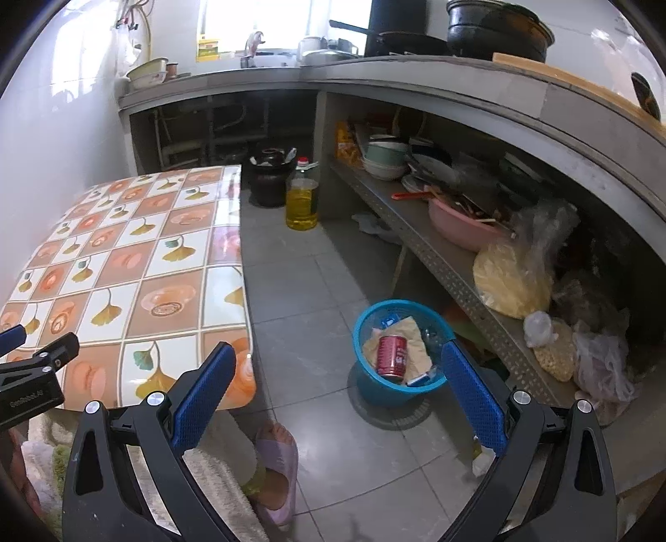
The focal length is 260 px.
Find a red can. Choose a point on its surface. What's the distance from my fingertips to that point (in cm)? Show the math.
Where the fingertips would meet: pixel (340, 345), depth ≈ 12.9 cm
Red can: pixel (391, 352), depth ≈ 51.4 cm
Forward = object depth − fingertip depth = 51.4 − 12.9 = 38.5 cm
Right of the fingertips ≈ 11.1 cm
Down from the fingertips ≈ 12.8 cm
Distance = √(forward² + right² + down²) = √(38.5² + 11.1² + 12.8²) = 42.1 cm
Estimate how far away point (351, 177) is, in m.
0.915
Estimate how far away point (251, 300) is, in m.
0.879
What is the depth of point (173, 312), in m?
0.234
